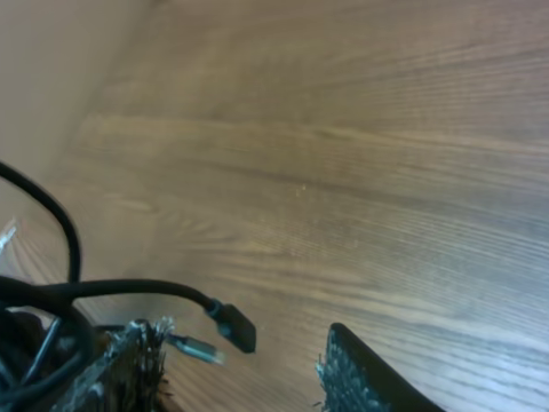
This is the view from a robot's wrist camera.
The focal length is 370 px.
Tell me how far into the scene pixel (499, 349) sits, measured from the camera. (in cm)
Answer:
about 27.7 centimeters
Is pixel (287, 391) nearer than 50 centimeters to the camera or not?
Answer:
yes
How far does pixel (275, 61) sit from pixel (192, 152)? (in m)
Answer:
about 0.193 meters
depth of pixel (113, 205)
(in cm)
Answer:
about 63.7 centimeters
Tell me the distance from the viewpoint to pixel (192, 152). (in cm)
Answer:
about 58.4 centimeters
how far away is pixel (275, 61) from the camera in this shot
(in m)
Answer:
about 0.581 meters
